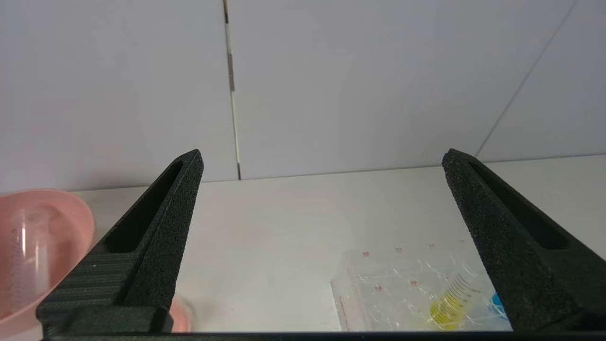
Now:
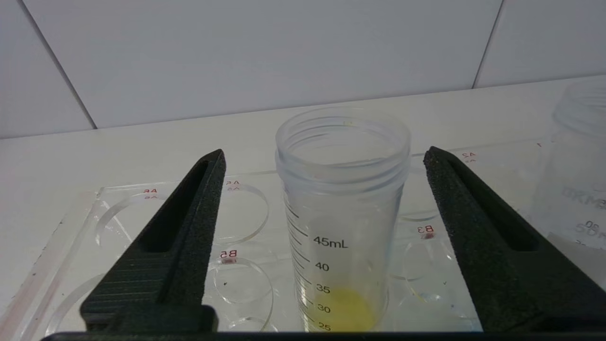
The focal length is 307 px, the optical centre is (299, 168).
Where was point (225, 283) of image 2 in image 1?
[368, 290]
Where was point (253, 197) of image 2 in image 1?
[364, 242]
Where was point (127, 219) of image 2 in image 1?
[299, 253]
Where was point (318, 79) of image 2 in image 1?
[382, 162]
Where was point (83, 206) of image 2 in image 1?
[268, 244]
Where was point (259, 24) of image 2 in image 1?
[360, 136]
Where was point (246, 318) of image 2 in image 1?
[384, 306]
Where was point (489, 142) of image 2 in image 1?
hidden
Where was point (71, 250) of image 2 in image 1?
[277, 271]
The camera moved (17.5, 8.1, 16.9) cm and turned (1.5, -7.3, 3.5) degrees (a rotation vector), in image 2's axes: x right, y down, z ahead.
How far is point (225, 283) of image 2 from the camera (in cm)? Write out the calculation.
In image 1: (368, 290)
Lens distortion: small
With the camera's turn undone = (368, 290) rotated by (-1.5, 7.3, -3.5) degrees = (420, 299)
Parallax in x = 420 − 225 = 195 px
Pixels from centre = 420 − 299 = 121 px
Depth = (focal length × move right − pixels from centre × move ahead) ÷ parallax = (307 × 17.5 − 121 × 16.9) ÷ 195 = (5372.5 − 2044.9) ÷ 195 = 3327.6 ÷ 195 = 17.1 cm
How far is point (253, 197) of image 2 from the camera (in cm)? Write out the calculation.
In image 1: (364, 242)
Lens distortion: small
With the camera's turn undone = (364, 242) rotated by (-1.5, 7.3, -3.5) degrees = (412, 248)
Parallax in x = 412 − 253 = 159 px
Pixels from centre = 412 − 299 = 113 px
Depth = (focal length × move right − pixels from centre × move ahead) ÷ parallax = (307 × 17.5 − 113 × 16.9) ÷ 159 = (5372.5 − 1909.7) ÷ 159 = 3462.8 ÷ 159 = 21.8 cm
